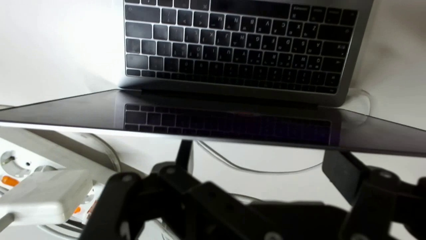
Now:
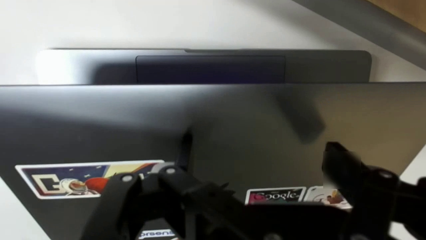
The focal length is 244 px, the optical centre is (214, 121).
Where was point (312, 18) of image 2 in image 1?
out of view
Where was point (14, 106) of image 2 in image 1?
out of view
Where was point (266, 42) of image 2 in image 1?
out of view
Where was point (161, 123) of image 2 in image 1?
out of view
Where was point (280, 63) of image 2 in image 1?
out of view
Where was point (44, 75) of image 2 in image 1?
out of view
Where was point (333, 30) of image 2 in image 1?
out of view
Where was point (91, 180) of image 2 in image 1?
out of view
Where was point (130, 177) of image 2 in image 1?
on the gripper
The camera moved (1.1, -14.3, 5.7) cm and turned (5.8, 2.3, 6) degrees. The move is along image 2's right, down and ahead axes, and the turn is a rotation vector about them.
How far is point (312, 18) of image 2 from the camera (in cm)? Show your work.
In image 1: out of view, so can't triangulate
Depth by eye: about 22.3 cm
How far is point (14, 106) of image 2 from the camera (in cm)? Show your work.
In image 1: out of view, so can't triangulate
Depth by eye: about 13.3 cm
